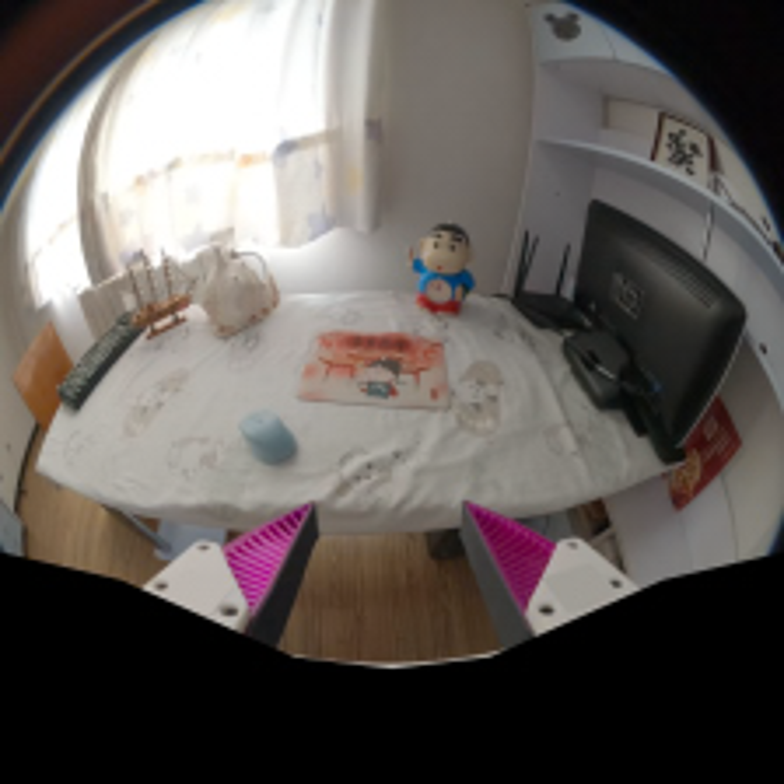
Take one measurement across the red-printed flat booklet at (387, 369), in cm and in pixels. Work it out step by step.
Real span ≈ 26.4 cm
Endpoints: (307, 365), (447, 373)
Apparent span = √((447 - 307)² + (373 - 365)²) = 140 px
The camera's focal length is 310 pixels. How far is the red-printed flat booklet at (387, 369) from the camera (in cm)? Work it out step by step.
Distance from the camera = focal length · real span / apparent span = 310 · 26.4 / 140 = 58.5 cm
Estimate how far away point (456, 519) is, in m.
0.401
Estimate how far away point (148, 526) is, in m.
0.815
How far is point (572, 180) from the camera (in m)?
0.687
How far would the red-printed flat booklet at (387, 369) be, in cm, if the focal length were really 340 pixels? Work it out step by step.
Distance from the camera = focal length · real span / apparent span = 340 · 26.4 / 140 = 64.1 cm
